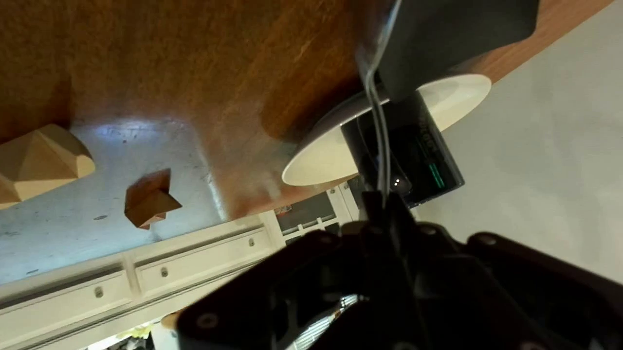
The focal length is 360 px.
The range from the camera to the mug @ (x=413, y=143) is 29.8 cm.
The spot at pixel (x=545, y=236) sits 174.7 cm from the camera.
The distance from the mug @ (x=413, y=143) to the spot at pixel (x=102, y=272) is 165.6 cm.
Comparing how far the spot at pixel (x=427, y=293) and the spot at pixel (x=73, y=154) are from the camera, the farther is the spot at pixel (x=73, y=154).
From the camera's viewpoint, the farther of the spot at pixel (x=20, y=333) and the spot at pixel (x=102, y=272) is the spot at pixel (x=102, y=272).
